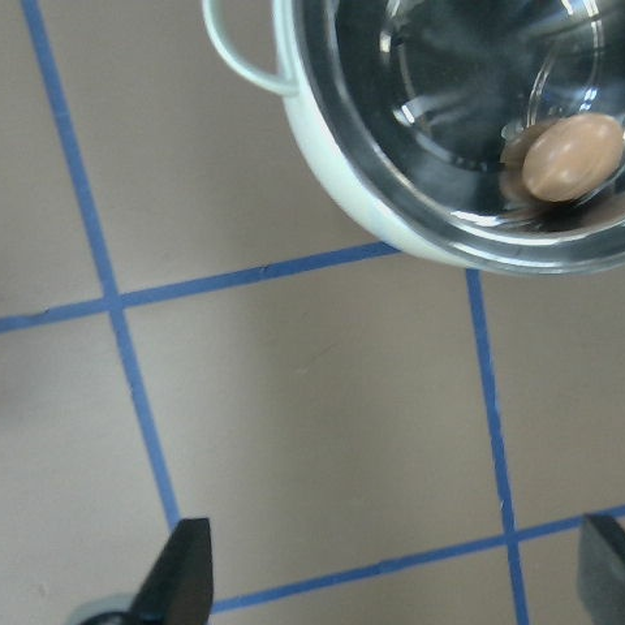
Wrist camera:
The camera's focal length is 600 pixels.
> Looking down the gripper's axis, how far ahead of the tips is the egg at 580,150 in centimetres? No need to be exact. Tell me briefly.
Around 18 centimetres forward.
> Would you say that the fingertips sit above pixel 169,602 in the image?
Yes.
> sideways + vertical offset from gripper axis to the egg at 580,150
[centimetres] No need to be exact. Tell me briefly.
Just 12 centimetres to the right and 13 centimetres up.
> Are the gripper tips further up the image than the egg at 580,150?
No.
